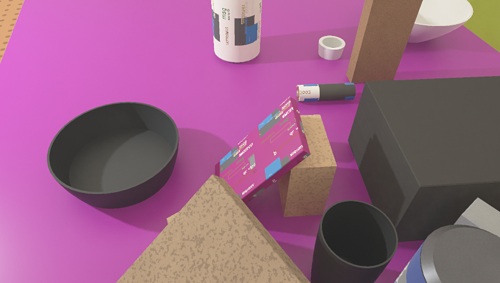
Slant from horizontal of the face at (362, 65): 90°
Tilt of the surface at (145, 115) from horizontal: 77°
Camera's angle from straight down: 44°
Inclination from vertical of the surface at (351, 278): 2°
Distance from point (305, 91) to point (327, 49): 4.2 inches
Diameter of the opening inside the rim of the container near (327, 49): 1.1 inches
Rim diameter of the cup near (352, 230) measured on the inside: 1.9 inches
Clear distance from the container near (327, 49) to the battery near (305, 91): 2.9 inches
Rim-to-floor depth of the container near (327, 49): 0.6 inches
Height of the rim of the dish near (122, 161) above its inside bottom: 1.2 inches
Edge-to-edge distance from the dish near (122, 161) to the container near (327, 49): 9.9 inches
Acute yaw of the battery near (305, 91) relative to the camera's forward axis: 84°
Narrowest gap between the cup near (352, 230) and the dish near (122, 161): 5.9 inches
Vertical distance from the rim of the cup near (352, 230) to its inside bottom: 2.9 inches
